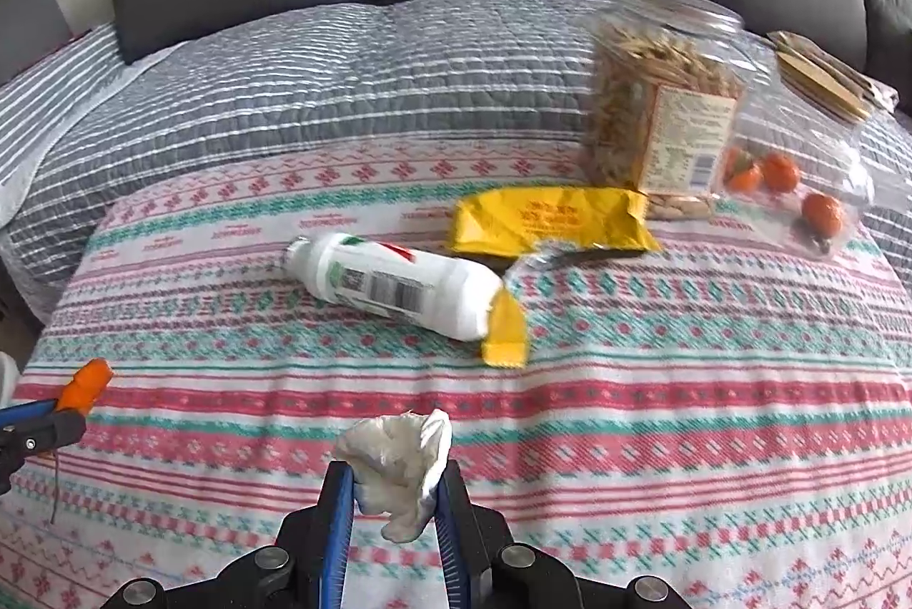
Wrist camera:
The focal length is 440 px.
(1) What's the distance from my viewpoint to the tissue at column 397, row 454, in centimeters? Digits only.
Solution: 11.4
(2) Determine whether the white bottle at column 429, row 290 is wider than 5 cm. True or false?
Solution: false
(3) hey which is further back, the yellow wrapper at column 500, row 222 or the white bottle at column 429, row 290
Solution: yellow wrapper
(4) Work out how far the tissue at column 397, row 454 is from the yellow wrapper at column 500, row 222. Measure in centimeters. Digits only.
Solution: 17.0
